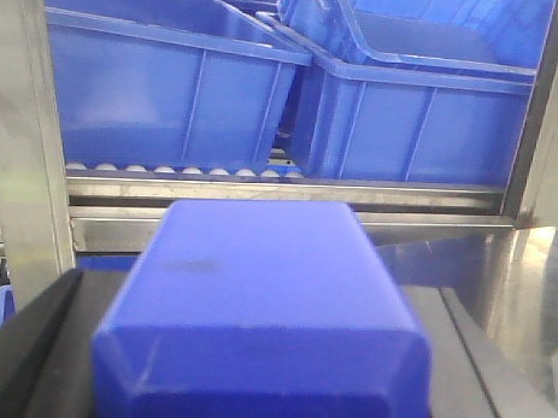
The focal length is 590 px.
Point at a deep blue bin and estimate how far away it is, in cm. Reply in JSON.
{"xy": [263, 353], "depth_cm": 7.1}
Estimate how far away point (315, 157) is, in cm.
76.5
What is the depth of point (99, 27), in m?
0.626
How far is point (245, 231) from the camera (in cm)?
9.8
